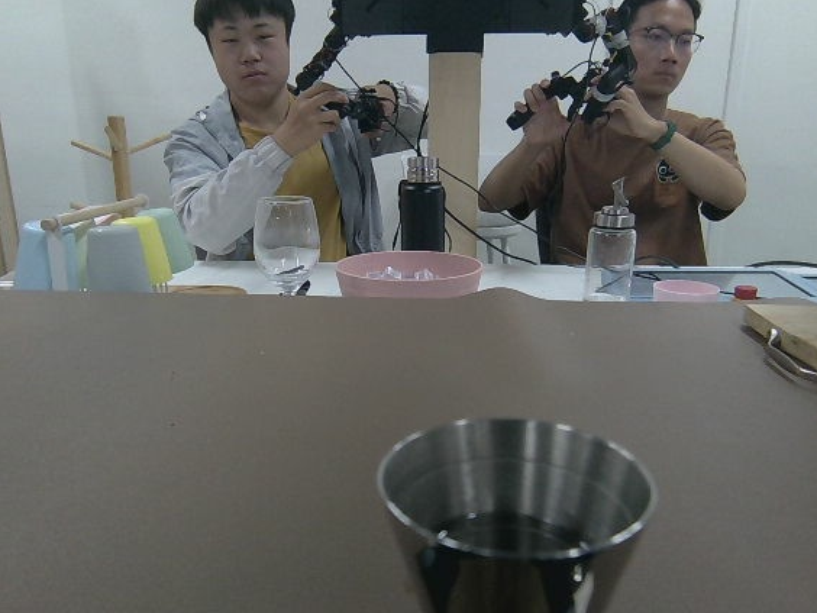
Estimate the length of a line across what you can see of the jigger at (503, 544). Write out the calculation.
Real span ≈ 3.8 cm
Edge pixels: (399, 544), (633, 544)
Span in pixels = 633 - 399 = 234 px
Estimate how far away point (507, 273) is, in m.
1.289
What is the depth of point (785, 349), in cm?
52.4
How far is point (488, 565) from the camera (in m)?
0.101
